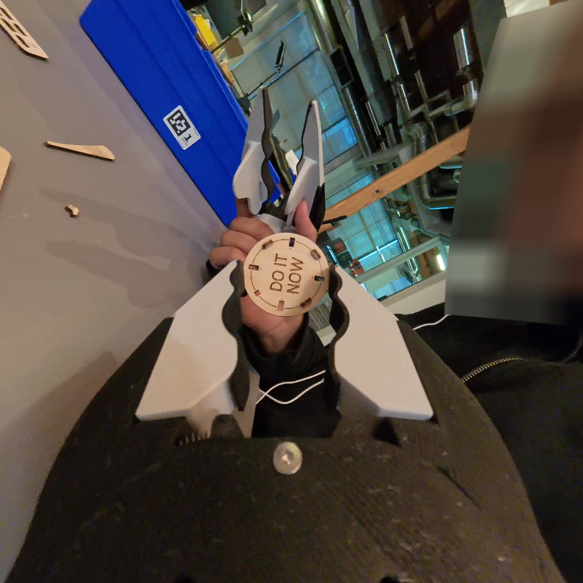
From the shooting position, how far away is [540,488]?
15.7 centimetres

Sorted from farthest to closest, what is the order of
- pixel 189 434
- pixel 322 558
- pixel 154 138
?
pixel 154 138
pixel 189 434
pixel 322 558

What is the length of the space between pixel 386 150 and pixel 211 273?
5.366 m

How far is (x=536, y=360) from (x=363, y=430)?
266mm

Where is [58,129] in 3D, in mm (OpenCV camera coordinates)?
(-163, -113, 170)

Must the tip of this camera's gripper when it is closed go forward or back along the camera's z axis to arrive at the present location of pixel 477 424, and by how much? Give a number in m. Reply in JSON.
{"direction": "back", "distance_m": 0.092}

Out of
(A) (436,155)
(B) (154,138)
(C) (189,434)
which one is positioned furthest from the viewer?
(A) (436,155)

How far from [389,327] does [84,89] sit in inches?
12.86

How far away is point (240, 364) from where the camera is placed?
3.00 inches

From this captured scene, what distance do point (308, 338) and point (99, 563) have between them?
26.1cm

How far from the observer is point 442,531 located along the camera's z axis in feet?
0.135

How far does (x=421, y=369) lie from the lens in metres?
0.074

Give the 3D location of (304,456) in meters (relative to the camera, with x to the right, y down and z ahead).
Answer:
(0.003, 0.034, 0.051)

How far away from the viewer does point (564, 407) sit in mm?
189

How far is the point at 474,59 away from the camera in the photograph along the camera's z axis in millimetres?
2416

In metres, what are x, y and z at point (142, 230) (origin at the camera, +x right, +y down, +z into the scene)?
(-0.122, -0.050, 0.200)

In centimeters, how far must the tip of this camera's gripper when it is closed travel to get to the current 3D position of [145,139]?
26.6

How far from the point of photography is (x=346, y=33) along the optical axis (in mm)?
4132

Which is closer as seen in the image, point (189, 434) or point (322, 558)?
point (322, 558)

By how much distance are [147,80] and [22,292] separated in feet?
1.052

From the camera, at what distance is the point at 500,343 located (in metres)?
0.249

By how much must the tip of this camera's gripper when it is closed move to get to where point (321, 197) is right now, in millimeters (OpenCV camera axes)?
(29, -75, 78)

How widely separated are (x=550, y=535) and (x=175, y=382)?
0.752ft

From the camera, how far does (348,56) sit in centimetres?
472.4

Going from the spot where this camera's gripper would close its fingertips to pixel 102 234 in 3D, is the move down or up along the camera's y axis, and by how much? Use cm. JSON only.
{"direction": "up", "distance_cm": 2.3}

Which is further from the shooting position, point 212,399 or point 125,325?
point 125,325

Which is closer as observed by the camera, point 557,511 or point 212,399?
point 212,399
